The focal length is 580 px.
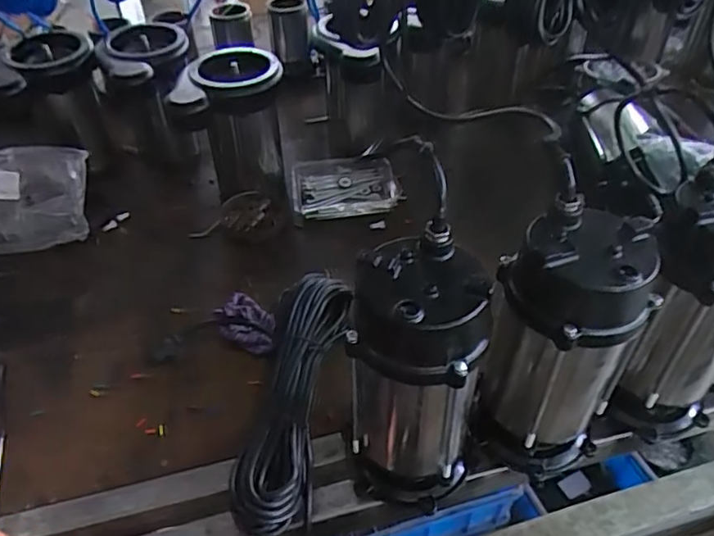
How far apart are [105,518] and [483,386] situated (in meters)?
0.454

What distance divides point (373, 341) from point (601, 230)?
230 mm

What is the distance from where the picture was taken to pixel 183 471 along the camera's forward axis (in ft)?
2.203

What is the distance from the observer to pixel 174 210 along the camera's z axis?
103.3 centimetres

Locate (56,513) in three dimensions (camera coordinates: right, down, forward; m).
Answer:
(-0.334, 0.272, 0.636)

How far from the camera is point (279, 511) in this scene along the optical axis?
1.924 feet

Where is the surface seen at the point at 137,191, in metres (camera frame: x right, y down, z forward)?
(-0.412, -0.144, 1.083)

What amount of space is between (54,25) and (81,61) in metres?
0.270

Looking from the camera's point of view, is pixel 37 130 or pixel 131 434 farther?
pixel 37 130

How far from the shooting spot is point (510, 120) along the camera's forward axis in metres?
1.157

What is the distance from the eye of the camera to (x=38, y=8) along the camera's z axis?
0.901m

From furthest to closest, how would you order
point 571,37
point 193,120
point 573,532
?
point 571,37
point 193,120
point 573,532

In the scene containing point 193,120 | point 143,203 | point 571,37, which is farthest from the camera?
point 571,37

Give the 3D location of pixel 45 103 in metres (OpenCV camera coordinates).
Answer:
(-0.557, -0.293, 1.024)

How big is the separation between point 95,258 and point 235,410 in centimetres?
45.1

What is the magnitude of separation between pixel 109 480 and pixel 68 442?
0.085m

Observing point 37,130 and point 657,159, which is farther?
point 37,130

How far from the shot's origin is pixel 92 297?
91.4cm

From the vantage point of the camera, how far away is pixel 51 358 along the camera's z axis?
80.1 centimetres

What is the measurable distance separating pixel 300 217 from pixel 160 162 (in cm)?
35.3

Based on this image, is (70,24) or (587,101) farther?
(70,24)

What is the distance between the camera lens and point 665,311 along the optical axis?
62.3 cm

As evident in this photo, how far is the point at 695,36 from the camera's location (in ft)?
4.367
